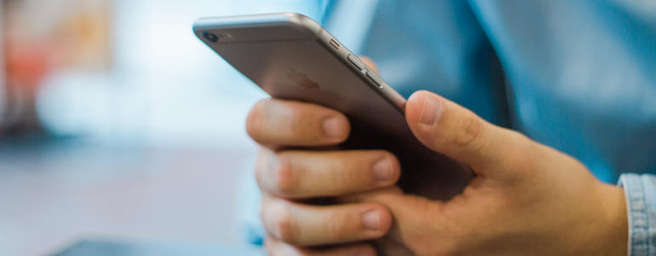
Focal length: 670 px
The span of the smartphone at [334, 87] along its longest direction is 125 millimetres.
